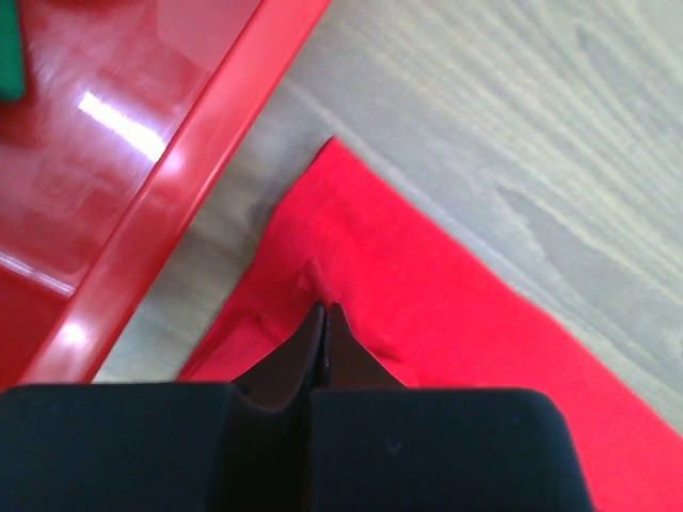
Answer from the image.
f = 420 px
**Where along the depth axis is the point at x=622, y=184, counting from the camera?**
The point at x=622, y=184 sits about 9.6 inches away.

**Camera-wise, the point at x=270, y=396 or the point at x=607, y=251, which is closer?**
The point at x=270, y=396 is closer.

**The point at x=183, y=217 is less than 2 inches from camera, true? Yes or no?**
no

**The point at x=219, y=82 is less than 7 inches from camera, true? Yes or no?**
yes

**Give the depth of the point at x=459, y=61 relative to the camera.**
Somewhere near 7.9 inches.

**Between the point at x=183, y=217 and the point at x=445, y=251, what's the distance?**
Roughly 5.5 inches in a straight line.

